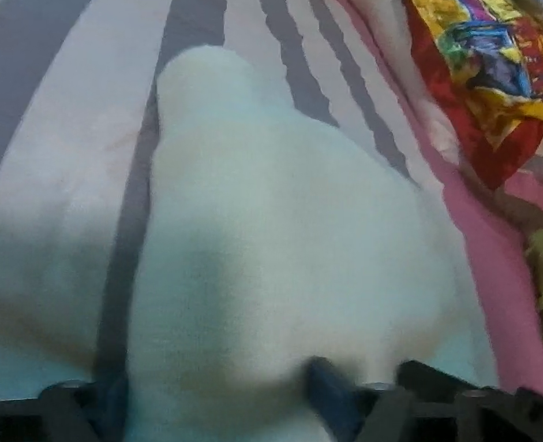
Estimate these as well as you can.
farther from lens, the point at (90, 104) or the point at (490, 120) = point at (490, 120)
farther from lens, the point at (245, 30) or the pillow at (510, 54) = pillow at (510, 54)
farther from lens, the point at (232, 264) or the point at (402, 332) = point at (402, 332)
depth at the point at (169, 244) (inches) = 5.8
